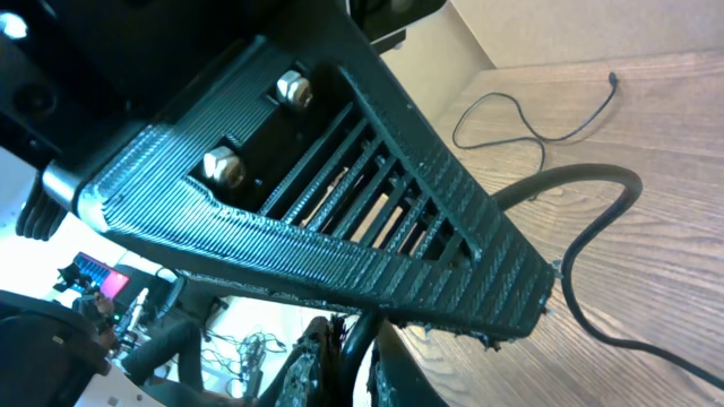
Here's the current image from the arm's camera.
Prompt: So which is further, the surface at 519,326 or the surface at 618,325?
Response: the surface at 618,325

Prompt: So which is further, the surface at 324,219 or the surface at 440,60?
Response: the surface at 440,60

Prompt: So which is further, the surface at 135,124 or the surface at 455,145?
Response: the surface at 455,145

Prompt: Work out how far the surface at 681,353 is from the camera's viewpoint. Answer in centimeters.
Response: 31.3 cm

